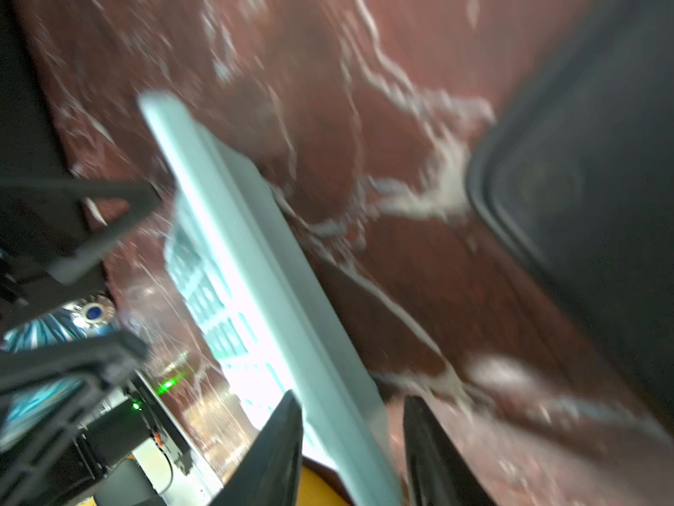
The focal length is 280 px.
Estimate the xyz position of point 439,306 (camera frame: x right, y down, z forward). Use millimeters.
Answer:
(32, 15, 86)

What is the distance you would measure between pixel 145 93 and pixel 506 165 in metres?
0.179

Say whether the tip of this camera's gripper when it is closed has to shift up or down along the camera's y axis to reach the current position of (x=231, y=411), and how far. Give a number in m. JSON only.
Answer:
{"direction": "down", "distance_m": 0.072}

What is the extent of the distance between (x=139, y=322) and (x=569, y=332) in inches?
15.29

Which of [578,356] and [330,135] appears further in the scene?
[330,135]

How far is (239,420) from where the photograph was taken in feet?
0.768

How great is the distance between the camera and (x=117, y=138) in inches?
7.76

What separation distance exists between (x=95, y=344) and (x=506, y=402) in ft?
0.411

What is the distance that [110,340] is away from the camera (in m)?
0.093

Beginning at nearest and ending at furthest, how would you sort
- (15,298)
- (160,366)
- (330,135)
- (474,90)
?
(474,90) < (330,135) < (15,298) < (160,366)

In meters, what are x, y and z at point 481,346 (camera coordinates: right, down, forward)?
(0.043, 0.026, 0.082)

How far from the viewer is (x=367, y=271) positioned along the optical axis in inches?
3.93

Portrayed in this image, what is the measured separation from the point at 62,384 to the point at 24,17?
0.291 meters

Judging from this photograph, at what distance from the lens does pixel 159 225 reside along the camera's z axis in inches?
8.02

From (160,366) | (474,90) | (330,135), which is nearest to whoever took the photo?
(474,90)

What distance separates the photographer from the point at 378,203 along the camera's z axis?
8.8cm

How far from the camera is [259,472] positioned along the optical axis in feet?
0.212

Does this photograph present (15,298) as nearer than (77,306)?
Yes

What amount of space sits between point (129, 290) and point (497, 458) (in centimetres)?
34.6

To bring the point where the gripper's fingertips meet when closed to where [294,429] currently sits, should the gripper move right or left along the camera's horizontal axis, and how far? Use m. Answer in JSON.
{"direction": "left", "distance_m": 0.018}

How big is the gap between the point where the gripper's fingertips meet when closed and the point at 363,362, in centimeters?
2.4

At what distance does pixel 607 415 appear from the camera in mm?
67

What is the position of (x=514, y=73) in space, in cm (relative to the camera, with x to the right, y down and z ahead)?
(3.7, -3.5, 5.7)

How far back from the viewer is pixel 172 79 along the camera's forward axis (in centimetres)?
13.5

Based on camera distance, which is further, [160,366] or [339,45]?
[160,366]

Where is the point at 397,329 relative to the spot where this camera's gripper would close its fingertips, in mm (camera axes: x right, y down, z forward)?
(16, -24, 4)

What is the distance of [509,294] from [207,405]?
0.954 ft
